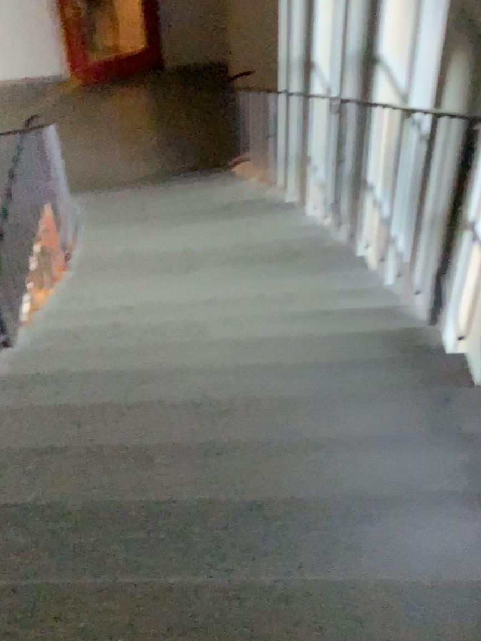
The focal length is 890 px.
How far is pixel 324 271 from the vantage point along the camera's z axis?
14.6 feet

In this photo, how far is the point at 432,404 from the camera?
2541mm

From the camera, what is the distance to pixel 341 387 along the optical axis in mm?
2736

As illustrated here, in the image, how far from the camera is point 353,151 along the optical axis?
460 cm

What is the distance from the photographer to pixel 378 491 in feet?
6.59

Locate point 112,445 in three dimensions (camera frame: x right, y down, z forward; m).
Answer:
(-0.33, 0.33, 2.31)

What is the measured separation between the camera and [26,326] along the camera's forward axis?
3667mm

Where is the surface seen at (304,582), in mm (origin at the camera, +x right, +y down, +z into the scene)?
(115, 477, 1590)

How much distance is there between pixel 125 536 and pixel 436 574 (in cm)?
64

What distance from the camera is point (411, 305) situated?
12.0 feet

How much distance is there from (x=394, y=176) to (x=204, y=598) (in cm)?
298

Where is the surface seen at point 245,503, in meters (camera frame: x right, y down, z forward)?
(0.01, 0.41, 1.96)

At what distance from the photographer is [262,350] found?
3171mm

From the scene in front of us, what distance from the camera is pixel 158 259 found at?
15.9 feet
